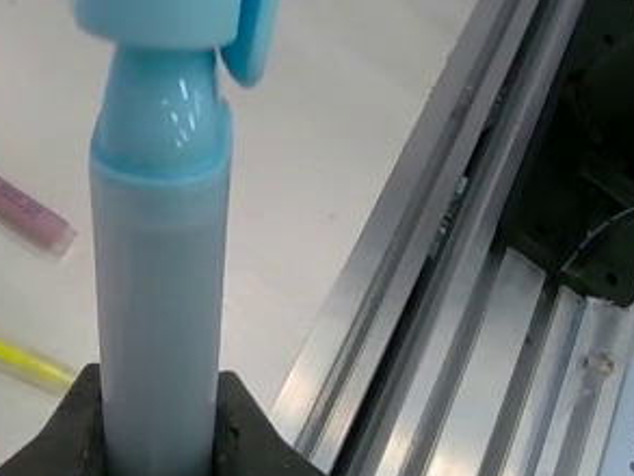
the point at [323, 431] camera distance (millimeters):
319
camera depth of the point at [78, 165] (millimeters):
312
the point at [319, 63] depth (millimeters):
390
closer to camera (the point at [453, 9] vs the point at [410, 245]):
point at [410, 245]
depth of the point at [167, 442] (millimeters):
101
